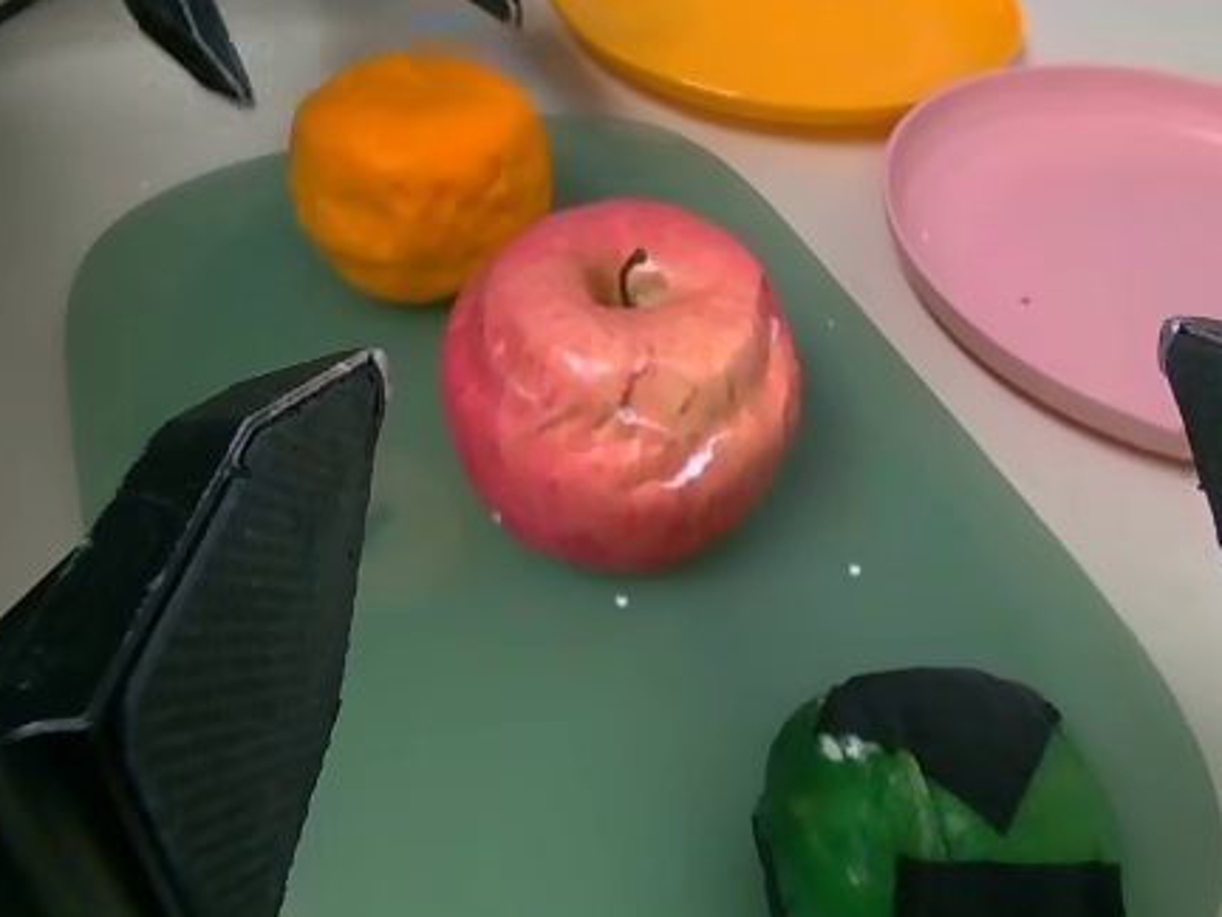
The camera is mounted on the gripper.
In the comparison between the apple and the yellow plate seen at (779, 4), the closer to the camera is the apple.
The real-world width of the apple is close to 7 cm.
